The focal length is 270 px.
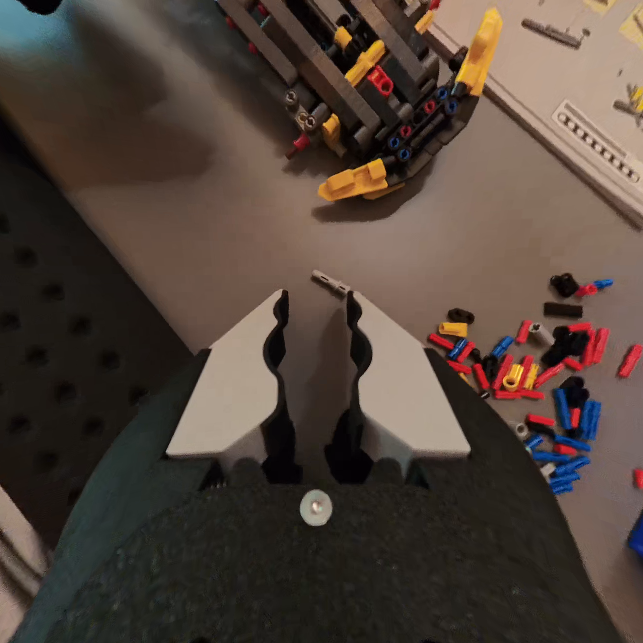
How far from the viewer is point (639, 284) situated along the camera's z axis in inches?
7.25

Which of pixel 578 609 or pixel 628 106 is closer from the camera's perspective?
pixel 578 609

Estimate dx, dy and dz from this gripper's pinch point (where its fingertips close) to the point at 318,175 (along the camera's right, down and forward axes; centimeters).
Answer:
(-0.1, -7.7, 1.9)

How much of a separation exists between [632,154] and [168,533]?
0.321 m

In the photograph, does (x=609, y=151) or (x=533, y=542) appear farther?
(x=609, y=151)

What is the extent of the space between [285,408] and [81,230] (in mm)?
156

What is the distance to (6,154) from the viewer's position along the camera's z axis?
0.142 m

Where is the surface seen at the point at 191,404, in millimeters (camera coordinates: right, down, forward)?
(-36, 23, 74)

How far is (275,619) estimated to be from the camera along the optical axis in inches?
1.49

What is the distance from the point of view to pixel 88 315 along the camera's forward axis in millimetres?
133

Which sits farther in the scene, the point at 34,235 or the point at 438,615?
the point at 34,235

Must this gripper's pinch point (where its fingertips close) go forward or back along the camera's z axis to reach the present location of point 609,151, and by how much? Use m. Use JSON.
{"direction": "forward", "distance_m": 0.035}

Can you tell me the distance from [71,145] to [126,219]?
54mm

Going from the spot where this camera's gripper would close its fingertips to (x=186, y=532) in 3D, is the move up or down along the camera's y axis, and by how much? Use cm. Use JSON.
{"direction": "down", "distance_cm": 5.1}

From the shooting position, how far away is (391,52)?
140mm

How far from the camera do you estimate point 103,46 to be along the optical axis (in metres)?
0.164

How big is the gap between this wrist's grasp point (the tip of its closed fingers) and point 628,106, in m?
0.260

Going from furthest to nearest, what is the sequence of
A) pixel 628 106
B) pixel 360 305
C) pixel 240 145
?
pixel 628 106, pixel 240 145, pixel 360 305

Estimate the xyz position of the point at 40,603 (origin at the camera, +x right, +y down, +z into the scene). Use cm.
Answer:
(-4.4, 4.4, 4.2)

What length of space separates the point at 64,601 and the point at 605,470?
261 mm

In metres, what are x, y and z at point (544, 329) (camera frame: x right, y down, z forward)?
(0.138, 0.005, 0.167)

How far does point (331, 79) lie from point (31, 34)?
0.184 metres

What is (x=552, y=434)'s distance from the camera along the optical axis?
166 millimetres

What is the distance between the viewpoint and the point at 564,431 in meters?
0.170

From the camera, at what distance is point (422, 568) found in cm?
4.2

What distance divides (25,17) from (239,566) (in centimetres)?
30.0

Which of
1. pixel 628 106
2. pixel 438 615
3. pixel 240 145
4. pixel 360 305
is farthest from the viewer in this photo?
pixel 628 106
